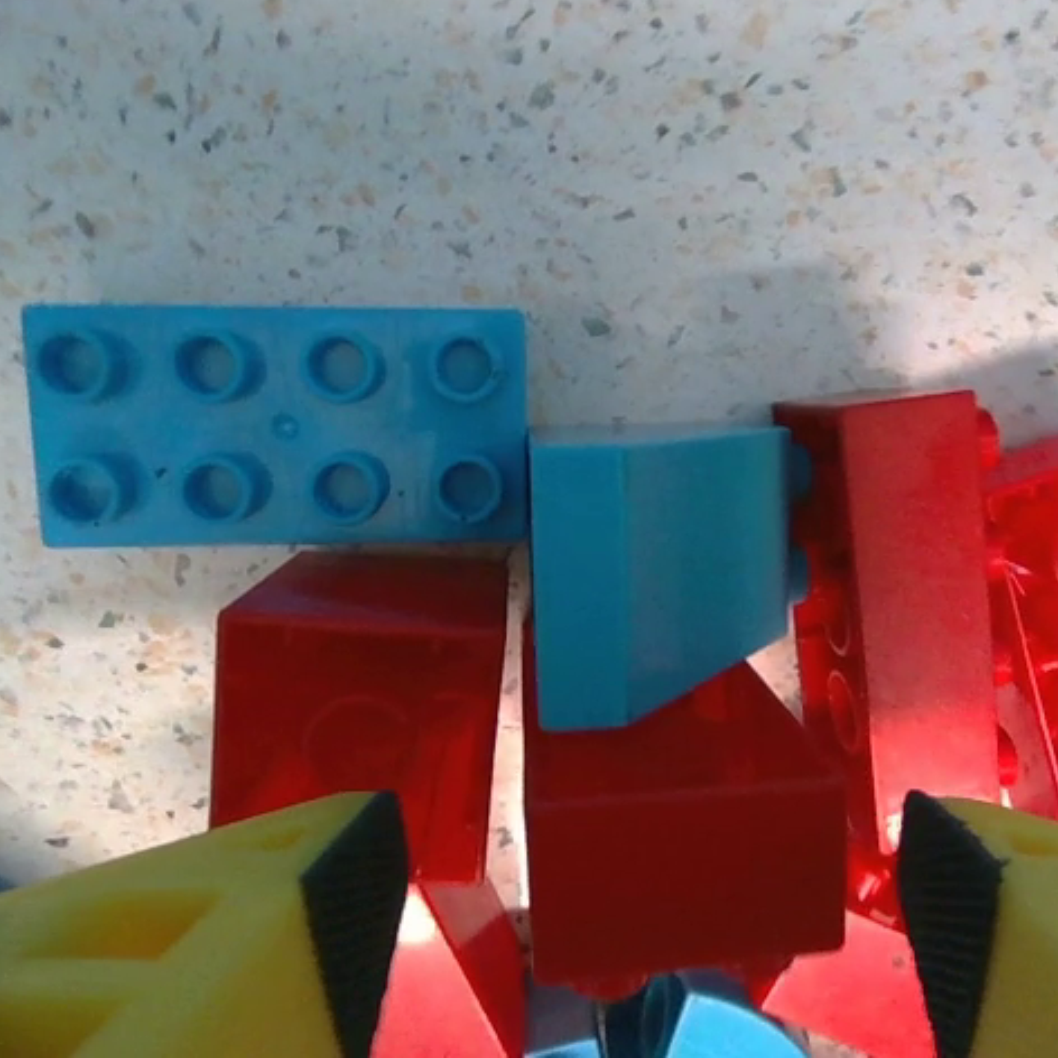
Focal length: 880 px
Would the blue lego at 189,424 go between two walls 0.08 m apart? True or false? true
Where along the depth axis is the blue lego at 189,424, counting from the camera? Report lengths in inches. Close to 4.4 in.
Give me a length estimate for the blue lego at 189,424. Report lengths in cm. Somewhere around 6.3 cm.
